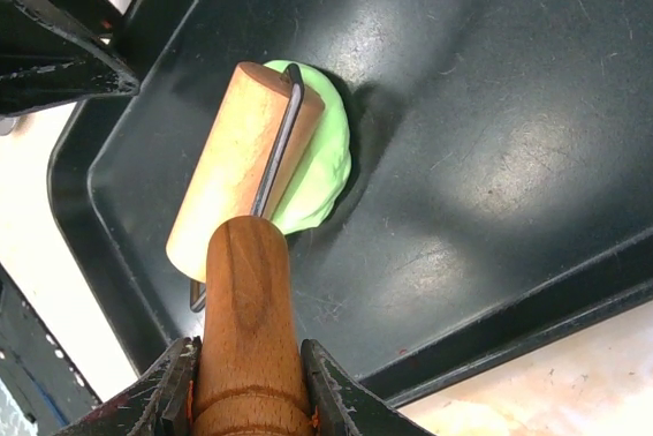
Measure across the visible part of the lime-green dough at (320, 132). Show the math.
Actual size ≈ 6.5 cm
Opposite edges: (305, 228), (329, 80)
Size in the image = sqrt((329 - 305)^2 + (228 - 80)^2) = 150 px
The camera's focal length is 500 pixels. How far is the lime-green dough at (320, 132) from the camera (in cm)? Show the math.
Depth = focal length * actual size / size in the image = 500 * 6.5 / 150 = 21.7 cm
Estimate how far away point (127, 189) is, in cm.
33.2
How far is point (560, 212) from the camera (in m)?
0.18
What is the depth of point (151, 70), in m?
0.29
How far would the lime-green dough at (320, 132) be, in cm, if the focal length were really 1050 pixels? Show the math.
Depth = focal length * actual size / size in the image = 1050 * 6.5 / 150 = 45.5 cm
